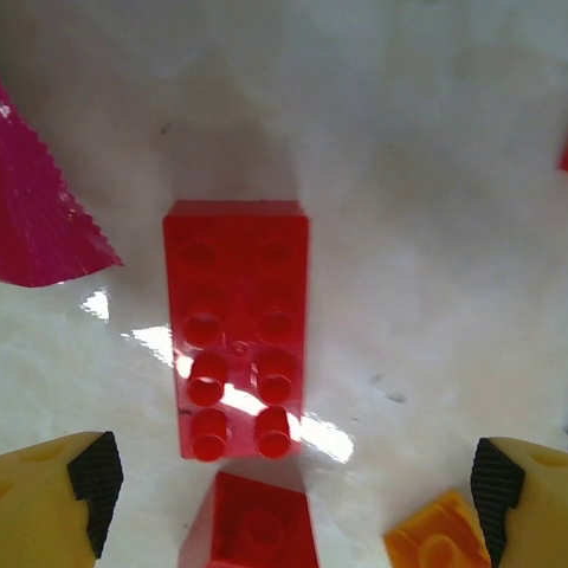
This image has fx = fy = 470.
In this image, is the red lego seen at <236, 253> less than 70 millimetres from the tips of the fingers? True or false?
True
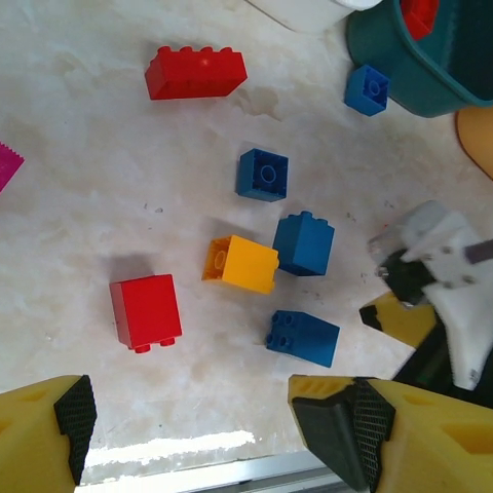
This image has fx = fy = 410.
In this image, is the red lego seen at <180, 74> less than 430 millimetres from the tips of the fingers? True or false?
True
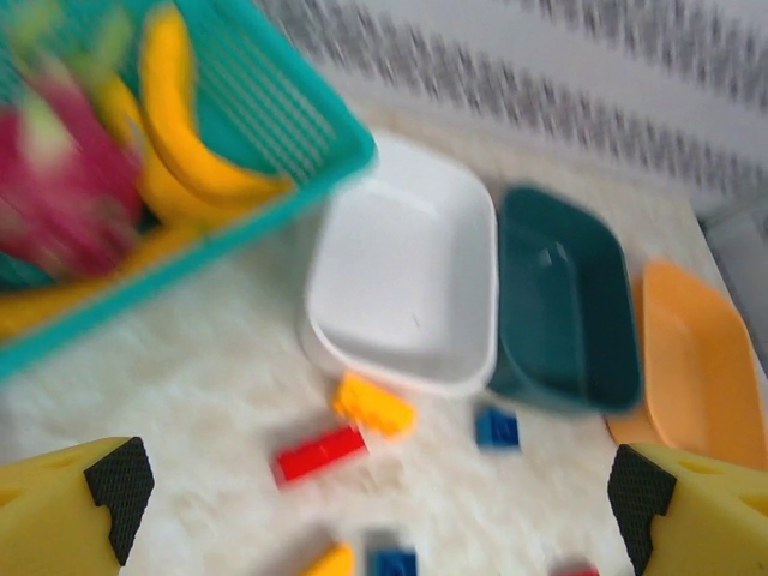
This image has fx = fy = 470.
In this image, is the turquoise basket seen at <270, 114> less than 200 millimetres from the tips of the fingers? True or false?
False
